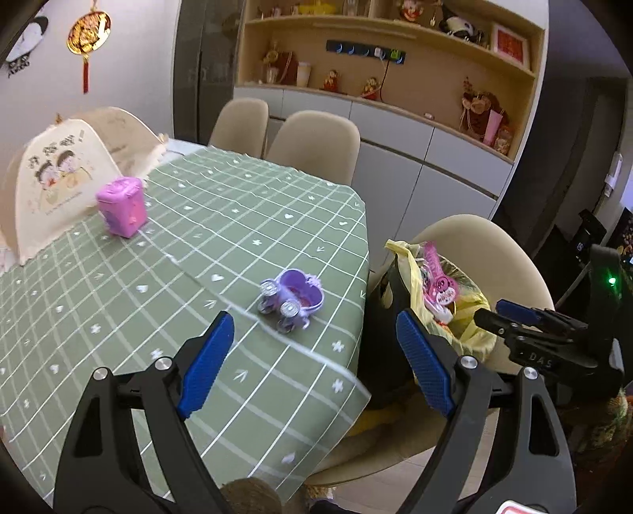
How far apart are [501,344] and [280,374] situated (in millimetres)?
346

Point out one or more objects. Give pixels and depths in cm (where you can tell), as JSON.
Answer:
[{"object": "cream food cover", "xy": [52, 186]}, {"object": "pink toy box", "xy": [121, 212], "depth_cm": 31.7}, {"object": "purple toy carriage", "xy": [291, 297], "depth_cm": 27.1}, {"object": "green checked tablecloth", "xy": [190, 245], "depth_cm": 37.2}]

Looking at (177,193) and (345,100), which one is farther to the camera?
(345,100)

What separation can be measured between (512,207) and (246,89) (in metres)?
3.040

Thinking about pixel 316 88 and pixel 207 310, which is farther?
pixel 316 88

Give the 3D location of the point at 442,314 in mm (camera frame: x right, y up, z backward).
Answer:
(163, -78, -271)

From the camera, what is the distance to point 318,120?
924 millimetres

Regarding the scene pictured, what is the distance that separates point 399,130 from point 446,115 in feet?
1.242

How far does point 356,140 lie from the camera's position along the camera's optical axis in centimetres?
87.5

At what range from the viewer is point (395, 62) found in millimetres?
1007

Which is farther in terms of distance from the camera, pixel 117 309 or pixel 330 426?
pixel 117 309

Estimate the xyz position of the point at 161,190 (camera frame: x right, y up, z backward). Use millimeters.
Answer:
(-371, 152, -495)

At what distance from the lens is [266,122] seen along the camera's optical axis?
1100 millimetres

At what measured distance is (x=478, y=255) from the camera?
0.384 m

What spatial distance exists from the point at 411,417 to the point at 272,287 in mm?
435

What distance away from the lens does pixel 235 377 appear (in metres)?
0.230

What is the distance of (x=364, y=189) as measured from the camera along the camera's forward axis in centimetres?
125.8

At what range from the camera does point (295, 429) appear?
0.199 meters
